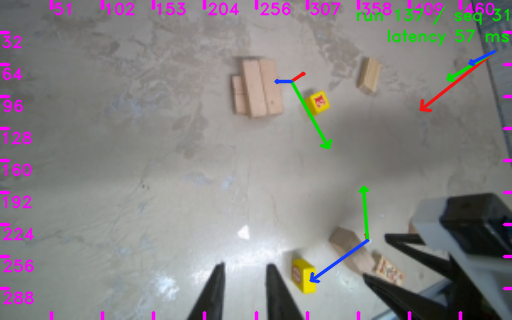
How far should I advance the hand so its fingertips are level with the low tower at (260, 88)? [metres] Approx. 0.198 m
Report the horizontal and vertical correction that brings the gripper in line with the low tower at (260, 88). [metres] Right by 0.023 m; up by 0.052 m
